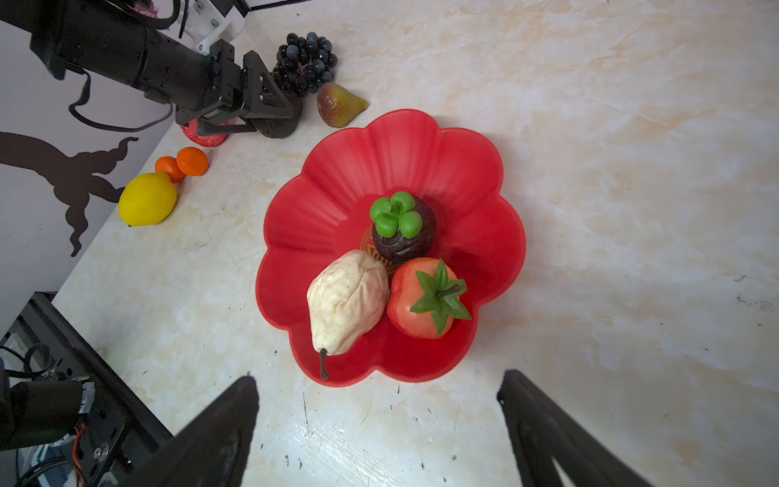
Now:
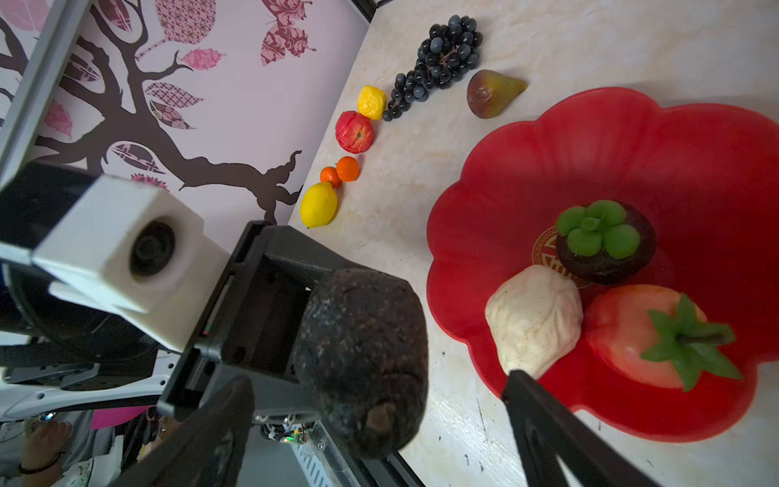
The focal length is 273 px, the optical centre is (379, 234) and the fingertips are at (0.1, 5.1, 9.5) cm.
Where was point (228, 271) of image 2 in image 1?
out of view
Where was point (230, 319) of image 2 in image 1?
out of view
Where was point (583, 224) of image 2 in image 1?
[386, 210]
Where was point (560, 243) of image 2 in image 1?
[373, 230]
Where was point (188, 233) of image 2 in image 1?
out of view
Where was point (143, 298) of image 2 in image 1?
out of view
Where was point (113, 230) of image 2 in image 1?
out of view
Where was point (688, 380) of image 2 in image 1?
[440, 325]
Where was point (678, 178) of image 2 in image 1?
[452, 183]
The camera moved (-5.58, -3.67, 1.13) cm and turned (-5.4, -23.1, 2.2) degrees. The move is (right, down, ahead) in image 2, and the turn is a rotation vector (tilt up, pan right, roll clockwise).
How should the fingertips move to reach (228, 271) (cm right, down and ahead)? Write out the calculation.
Match in image 1: out of view, so can't triangulate
Depth ≈ 15.3 cm
Right of the camera ≈ -8.5 cm
Down from the camera ≈ 1.9 cm
Offset = (right, down, depth) - fingertips = (-8.5, 1.9, 15.3) - (0.1, 5.1, 9.5) = (-8.6, -3.2, 5.8) cm
Between the fingers? no
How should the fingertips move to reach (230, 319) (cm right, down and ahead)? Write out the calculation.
Match in image 1: out of view, so can't triangulate
Depth ≈ 13.5 cm
Right of the camera ≈ -7.4 cm
Down from the camera ≈ 3.9 cm
Offset = (right, down, depth) - fingertips = (-7.4, 3.9, 13.5) - (0.1, 5.1, 9.5) = (-7.5, -1.2, 4.0) cm
Between the fingers? no
